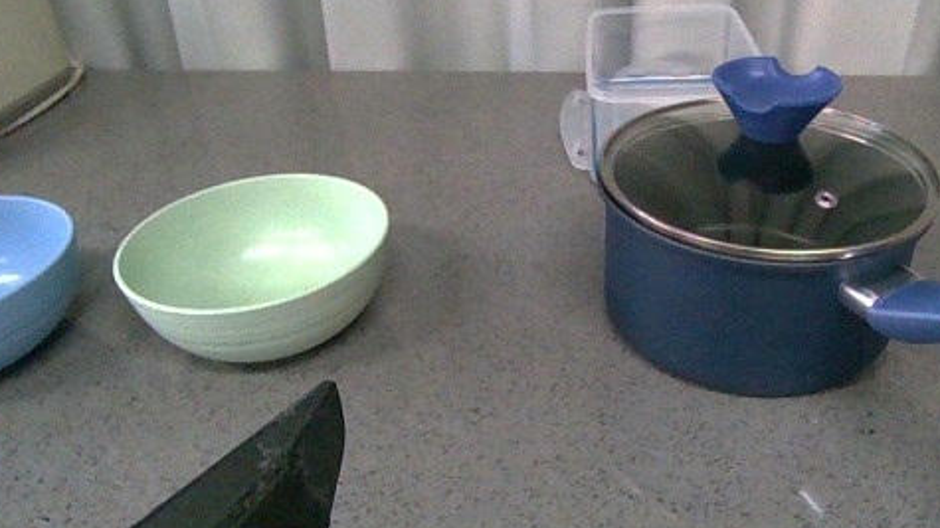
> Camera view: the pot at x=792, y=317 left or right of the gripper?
Right
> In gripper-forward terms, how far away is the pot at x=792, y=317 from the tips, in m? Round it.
0.20 metres
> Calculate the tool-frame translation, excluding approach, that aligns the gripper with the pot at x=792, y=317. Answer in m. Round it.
Right: 0.08 metres, down: 0.14 metres
